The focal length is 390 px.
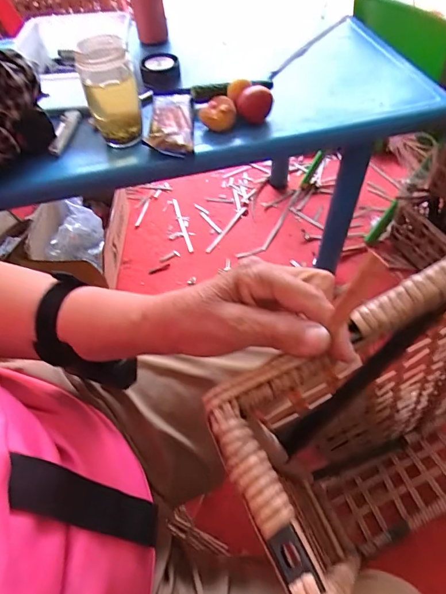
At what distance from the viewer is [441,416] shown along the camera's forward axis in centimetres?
74.8

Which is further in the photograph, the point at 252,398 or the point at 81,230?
the point at 81,230

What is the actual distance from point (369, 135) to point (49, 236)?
0.75 m

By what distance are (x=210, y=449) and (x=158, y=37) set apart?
2.536ft

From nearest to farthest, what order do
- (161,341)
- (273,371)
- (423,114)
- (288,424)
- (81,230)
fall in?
(273,371)
(161,341)
(288,424)
(423,114)
(81,230)

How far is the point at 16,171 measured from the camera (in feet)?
1.82

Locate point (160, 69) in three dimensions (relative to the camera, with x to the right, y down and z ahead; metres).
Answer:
(-0.114, -0.410, 0.711)

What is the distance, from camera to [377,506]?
2.371 ft

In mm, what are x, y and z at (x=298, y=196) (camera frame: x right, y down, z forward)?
(226, -300, 1177)

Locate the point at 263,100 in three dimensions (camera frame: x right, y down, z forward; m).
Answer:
(0.063, -0.304, 0.608)

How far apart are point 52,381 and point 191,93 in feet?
1.66

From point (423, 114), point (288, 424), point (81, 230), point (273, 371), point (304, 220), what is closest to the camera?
point (273, 371)

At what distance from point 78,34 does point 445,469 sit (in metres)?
1.04

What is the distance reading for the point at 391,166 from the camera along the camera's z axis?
1.18 meters

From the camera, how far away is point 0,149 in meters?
0.54

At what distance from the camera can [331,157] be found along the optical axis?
1251mm

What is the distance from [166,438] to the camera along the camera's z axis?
0.37 metres

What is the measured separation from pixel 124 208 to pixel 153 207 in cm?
9.8

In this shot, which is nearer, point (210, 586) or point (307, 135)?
point (210, 586)

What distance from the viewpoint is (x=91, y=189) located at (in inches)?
23.79

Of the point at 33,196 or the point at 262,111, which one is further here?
the point at 262,111

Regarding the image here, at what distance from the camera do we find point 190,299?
264 millimetres

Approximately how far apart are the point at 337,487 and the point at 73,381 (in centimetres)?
58.0
